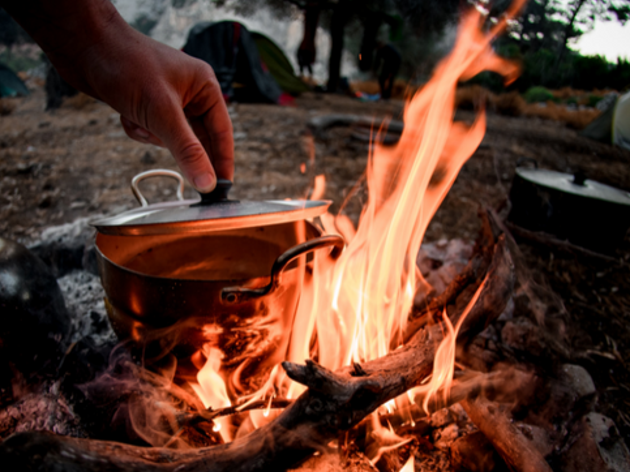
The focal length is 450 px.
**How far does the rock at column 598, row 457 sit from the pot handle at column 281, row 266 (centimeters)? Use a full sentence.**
A string stretched from the pot handle at column 281, row 266 to the rock at column 598, row 457 would measure 40.0 centimeters.

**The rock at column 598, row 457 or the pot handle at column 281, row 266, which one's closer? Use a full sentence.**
In this photo, of the pot handle at column 281, row 266 and the rock at column 598, row 457, the one closer to the camera is the pot handle.

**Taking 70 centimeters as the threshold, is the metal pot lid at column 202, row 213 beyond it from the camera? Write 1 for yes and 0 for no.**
0

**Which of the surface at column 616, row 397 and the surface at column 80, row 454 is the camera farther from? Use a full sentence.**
Of the surface at column 616, row 397 and the surface at column 80, row 454, the camera is farther from the surface at column 616, row 397.

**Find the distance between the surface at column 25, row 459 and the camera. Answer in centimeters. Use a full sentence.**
The surface at column 25, row 459 appears at a camera distance of 32.1 centimeters.

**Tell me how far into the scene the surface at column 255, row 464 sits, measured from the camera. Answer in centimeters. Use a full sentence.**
The estimated depth of the surface at column 255, row 464 from the camera is 35.2 centimeters.

